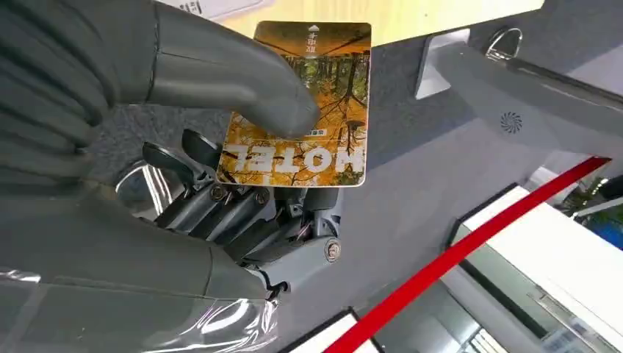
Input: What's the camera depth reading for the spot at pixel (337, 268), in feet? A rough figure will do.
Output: 8 feet
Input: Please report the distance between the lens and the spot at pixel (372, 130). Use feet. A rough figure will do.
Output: 6 feet
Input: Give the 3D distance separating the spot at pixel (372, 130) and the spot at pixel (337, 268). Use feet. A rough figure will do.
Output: 4 feet
